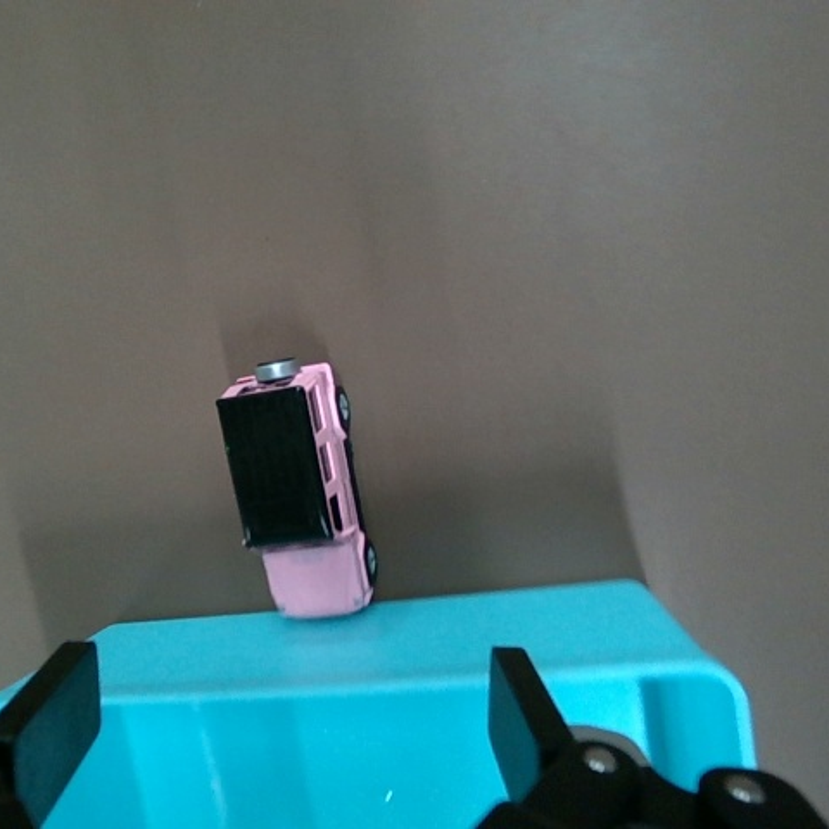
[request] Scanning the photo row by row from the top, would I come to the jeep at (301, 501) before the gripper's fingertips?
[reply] yes
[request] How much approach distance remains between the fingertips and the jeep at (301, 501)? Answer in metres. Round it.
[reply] 0.13 m
